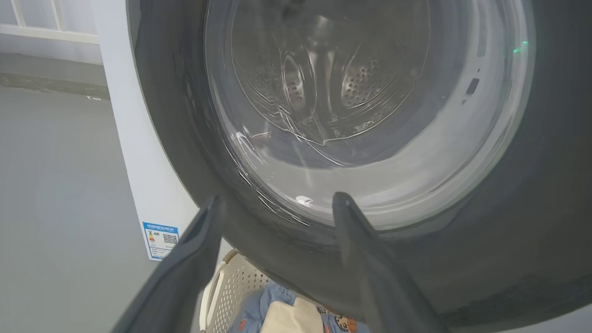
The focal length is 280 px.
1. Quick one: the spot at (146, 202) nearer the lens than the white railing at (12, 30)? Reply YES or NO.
YES.
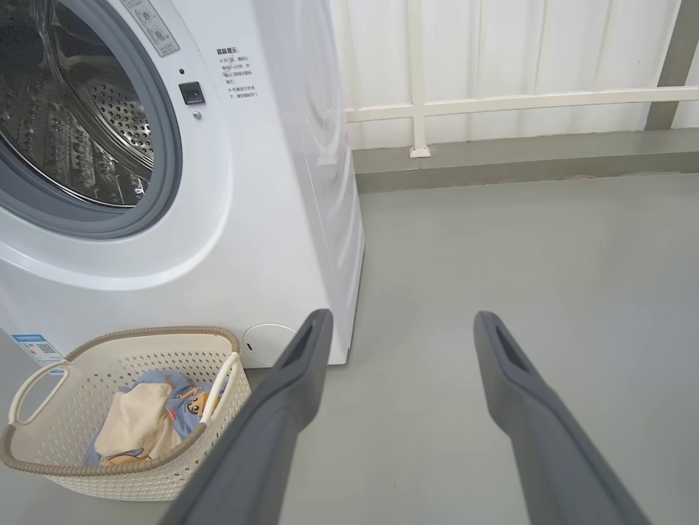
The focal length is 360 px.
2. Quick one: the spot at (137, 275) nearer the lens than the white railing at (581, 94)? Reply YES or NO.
YES.
